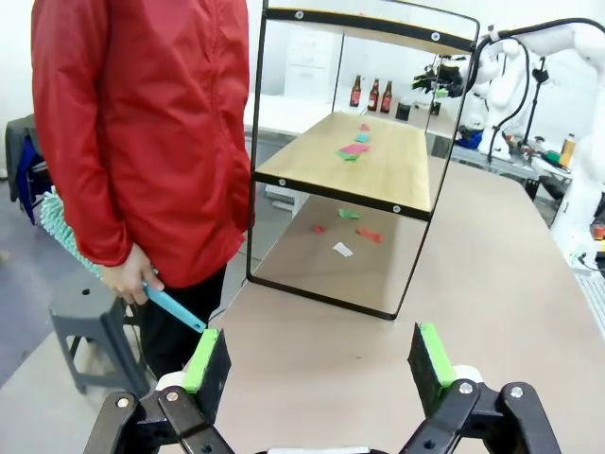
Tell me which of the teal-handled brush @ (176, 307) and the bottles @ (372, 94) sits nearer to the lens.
Between the teal-handled brush @ (176, 307) and the bottles @ (372, 94), the one closer to the camera is the teal-handled brush.
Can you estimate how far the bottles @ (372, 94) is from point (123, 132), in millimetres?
The real-world distance between point (123, 132) and the bottles @ (372, 94) is approximately 1959 mm.
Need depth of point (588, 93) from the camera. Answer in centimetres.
The camera is separated from point (588, 93) by 267.0 cm.
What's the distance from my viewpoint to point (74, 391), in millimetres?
The depth of point (74, 391) is 1031 mm.
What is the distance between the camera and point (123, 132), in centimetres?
Point (123, 132) sits 45.6 cm from the camera.
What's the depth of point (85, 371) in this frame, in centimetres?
The depth of point (85, 371) is 107.3 cm.
